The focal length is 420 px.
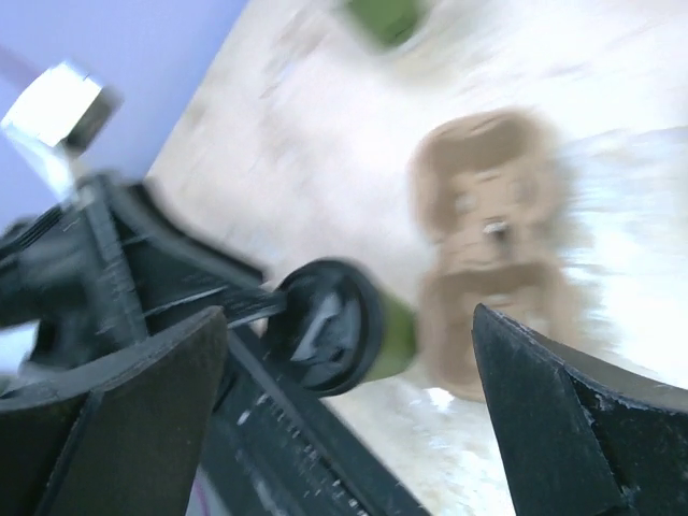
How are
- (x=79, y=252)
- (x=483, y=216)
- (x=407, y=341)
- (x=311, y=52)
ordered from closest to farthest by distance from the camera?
1. (x=79, y=252)
2. (x=407, y=341)
3. (x=483, y=216)
4. (x=311, y=52)

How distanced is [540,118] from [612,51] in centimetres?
7.0

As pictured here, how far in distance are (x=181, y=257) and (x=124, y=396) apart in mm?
158

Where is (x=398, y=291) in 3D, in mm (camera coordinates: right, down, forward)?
(40, 24, 372)

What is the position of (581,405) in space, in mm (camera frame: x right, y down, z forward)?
(43, 26, 78)

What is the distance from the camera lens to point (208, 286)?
0.237m

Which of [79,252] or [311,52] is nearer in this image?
[79,252]

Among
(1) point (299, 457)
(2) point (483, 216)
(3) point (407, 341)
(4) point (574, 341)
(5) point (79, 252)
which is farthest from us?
(1) point (299, 457)

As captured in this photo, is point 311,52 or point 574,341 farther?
point 311,52

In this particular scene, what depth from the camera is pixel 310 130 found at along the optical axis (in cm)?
47.0

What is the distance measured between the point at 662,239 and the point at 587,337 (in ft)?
0.268

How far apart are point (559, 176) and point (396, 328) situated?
6.81 inches

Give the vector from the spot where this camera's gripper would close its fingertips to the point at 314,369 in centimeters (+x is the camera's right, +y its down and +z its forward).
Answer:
(-2.2, 4.5, 10.7)

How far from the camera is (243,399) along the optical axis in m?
0.428

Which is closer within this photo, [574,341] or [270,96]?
[574,341]

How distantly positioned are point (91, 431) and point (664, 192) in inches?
13.55

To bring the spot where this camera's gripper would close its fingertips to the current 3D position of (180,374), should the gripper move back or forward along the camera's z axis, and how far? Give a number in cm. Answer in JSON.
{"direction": "back", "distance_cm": 4.1}

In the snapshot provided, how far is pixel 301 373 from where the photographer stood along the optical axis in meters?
0.262

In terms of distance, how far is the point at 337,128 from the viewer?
1.478 feet

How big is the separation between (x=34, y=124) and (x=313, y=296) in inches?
7.01

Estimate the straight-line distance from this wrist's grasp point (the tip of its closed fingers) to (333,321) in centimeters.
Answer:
10.9

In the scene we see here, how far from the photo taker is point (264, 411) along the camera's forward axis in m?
0.413

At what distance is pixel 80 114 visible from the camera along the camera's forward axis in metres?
0.224

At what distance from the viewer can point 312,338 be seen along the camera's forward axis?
263 mm

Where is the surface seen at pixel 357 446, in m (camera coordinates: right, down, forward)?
(0.004, 0.156, 0.360)

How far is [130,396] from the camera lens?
0.278 ft

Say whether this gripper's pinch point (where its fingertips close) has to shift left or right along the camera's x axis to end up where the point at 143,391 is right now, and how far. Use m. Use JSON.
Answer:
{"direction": "left", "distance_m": 0.043}
